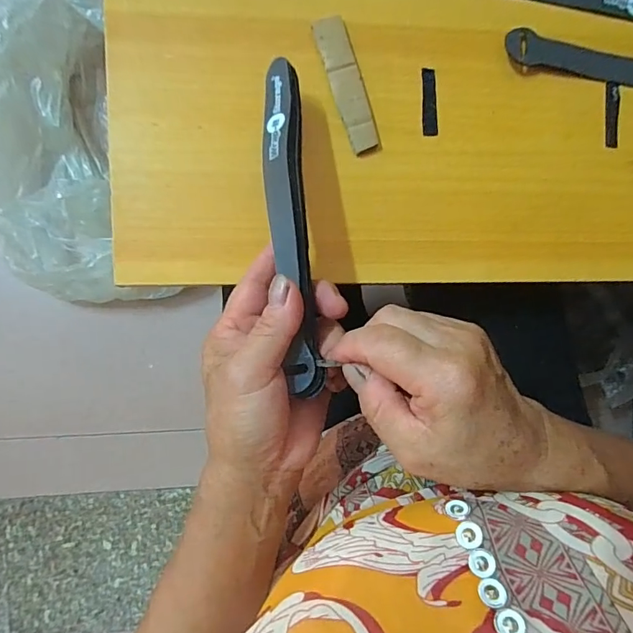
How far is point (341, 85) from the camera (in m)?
0.29
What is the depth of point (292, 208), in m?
0.24
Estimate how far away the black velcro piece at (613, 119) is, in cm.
31.7
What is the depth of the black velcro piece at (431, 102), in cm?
30.7
